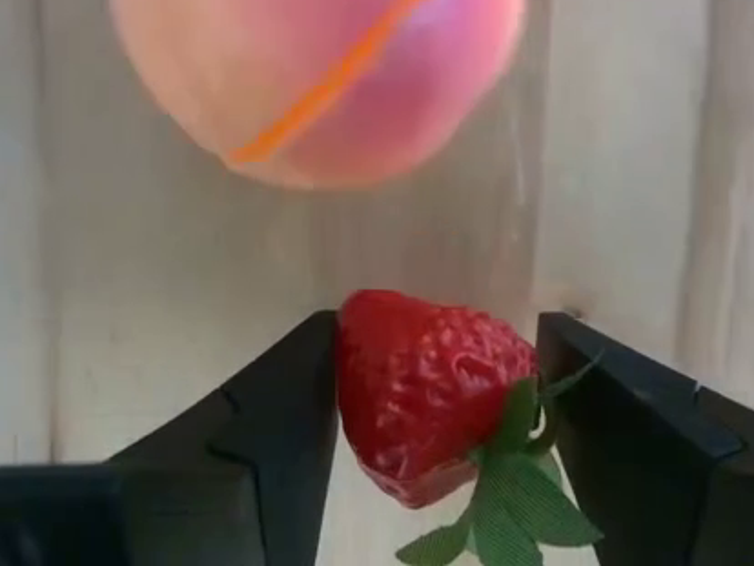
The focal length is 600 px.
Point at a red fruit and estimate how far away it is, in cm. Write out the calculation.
Location: (434, 359)
Edge pixels: (362, 468), (459, 306)
Span in the image = sqrt((459 - 362)**2 + (468 - 306)**2) = 189 px
Physical span ~ 2.8 cm
Depth = focal length * physical span / span in the image = 600 * 2.8 / 189 = 8.9 cm
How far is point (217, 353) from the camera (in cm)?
11.5
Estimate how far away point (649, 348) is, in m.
0.125
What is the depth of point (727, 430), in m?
0.064
